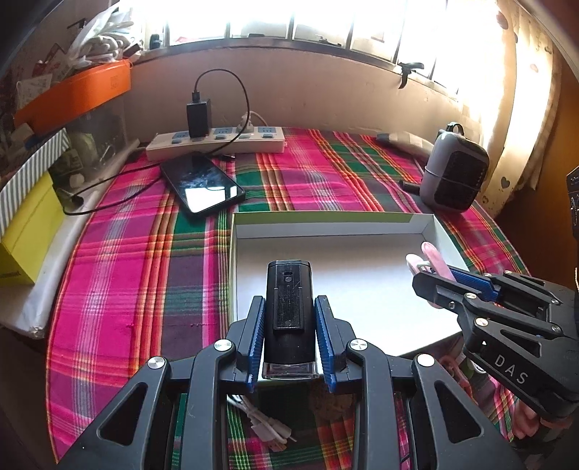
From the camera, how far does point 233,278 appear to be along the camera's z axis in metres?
0.17

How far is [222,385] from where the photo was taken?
65 mm

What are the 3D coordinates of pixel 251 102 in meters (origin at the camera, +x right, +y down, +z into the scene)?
(-0.088, -0.331, 0.435)

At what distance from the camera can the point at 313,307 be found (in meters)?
0.11

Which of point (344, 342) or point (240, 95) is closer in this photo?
point (344, 342)

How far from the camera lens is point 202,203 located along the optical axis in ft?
0.81

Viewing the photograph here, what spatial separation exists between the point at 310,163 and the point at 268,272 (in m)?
0.28

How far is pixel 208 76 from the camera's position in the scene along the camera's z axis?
0.36m

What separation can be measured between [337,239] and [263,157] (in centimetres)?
20.3

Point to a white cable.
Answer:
(268, 427)

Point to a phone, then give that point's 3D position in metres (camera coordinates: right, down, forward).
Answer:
(203, 188), at (-0.111, -0.074, 0.267)

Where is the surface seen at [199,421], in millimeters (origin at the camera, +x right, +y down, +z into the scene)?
(-24, 48, 43)

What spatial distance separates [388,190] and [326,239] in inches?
6.68

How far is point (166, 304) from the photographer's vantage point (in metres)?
0.17

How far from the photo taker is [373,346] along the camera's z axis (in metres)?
0.08

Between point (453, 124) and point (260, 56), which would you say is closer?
point (453, 124)

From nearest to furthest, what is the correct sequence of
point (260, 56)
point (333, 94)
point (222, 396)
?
point (222, 396), point (260, 56), point (333, 94)

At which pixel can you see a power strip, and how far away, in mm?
(217, 143), 337 mm

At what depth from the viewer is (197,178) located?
0.922 feet

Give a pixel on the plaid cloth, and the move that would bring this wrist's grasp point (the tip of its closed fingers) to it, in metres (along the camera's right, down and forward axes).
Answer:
(138, 260), offset (-0.159, -0.019, 0.065)
